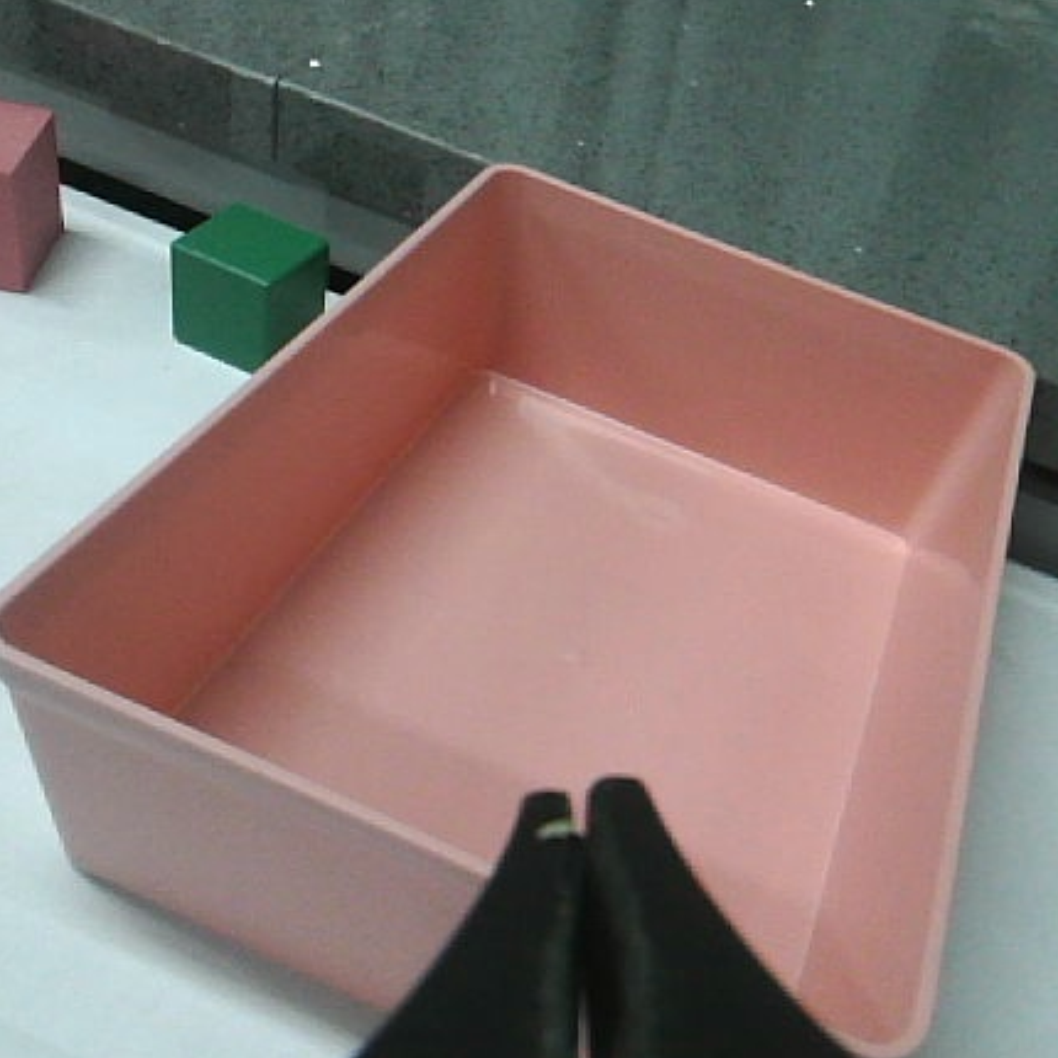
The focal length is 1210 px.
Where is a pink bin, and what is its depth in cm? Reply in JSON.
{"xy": [604, 495], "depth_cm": 52.7}
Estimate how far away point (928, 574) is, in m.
0.484
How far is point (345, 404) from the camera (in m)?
0.439
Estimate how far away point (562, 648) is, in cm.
45.7
